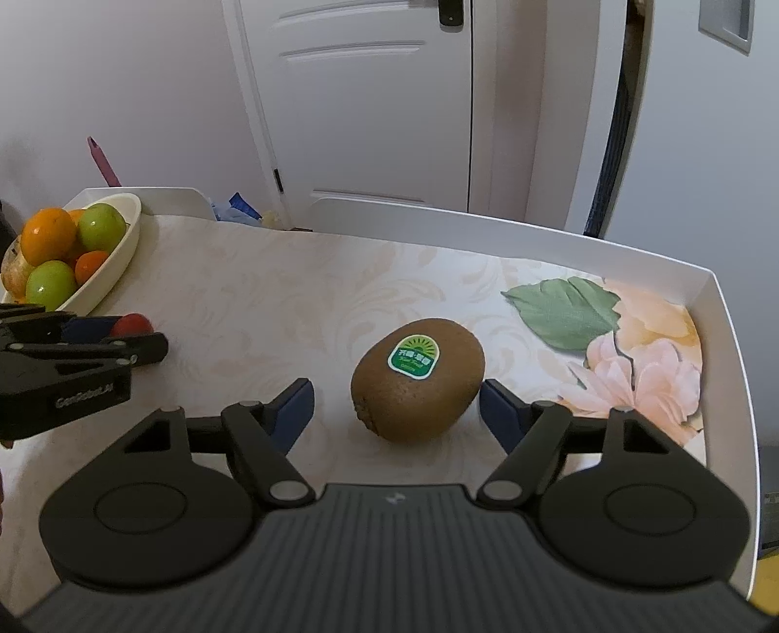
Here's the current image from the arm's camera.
How wide does the hand have to open to take the kiwi @ <415, 405> (mm)? No need to be exact. Answer: My estimate is 61 mm.
Depth comparison between the kiwi @ <415, 405> and the white bowl: which is farther? Answer: That's the white bowl.
To pick up the green sticker, how wide is it across (mm)? No need to be exact. Answer: It's about 18 mm across.
distance camera the green sticker
Use mm. No need to be exact. Answer: Around 142 mm.
